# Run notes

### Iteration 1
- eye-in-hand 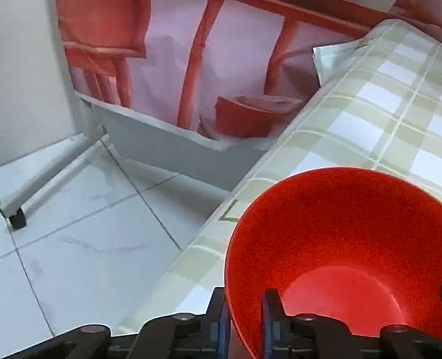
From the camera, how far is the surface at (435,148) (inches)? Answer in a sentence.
I'd say 11.3 inches.

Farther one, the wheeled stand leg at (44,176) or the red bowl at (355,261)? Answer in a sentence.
The wheeled stand leg is the more distant one.

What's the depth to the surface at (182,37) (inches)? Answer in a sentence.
The camera is 25.2 inches from the surface at (182,37).


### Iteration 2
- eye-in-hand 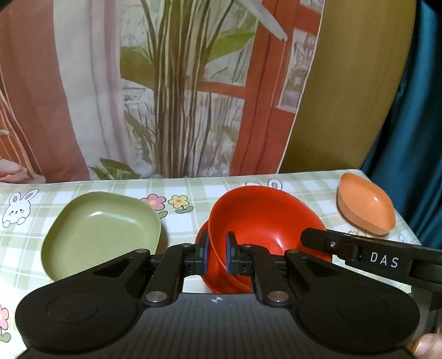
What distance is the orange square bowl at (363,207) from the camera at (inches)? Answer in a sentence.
It's 13.7 inches away.

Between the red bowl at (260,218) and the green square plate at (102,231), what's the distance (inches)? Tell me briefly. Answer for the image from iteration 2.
Roughly 7.7 inches in a straight line.

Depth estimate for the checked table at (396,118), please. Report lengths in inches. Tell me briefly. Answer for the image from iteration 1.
12.1 inches from the camera.


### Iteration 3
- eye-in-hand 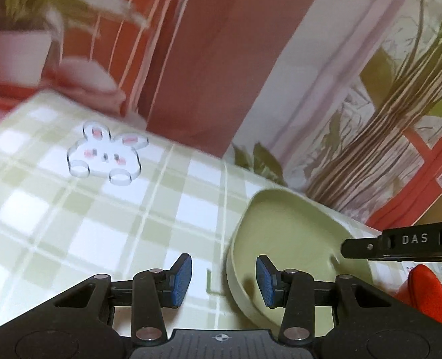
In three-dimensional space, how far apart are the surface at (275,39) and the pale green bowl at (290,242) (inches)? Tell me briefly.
Somewhere around 7.8 inches.

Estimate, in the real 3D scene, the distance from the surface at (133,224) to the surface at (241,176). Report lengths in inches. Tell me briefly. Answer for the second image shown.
approx 9.6 inches

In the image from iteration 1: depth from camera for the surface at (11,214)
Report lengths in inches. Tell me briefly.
About 31.2 inches.

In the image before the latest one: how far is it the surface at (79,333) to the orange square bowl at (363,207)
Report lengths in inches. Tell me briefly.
Somewhere around 18.3 inches.

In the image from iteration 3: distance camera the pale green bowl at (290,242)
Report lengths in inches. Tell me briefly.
Around 8.1 inches.

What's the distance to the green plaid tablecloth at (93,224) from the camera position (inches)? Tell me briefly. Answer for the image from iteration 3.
About 6.2 inches.

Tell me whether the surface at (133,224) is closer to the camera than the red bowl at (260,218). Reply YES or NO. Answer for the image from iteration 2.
NO

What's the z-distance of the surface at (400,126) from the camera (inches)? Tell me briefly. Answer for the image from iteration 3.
About 10.7 inches.

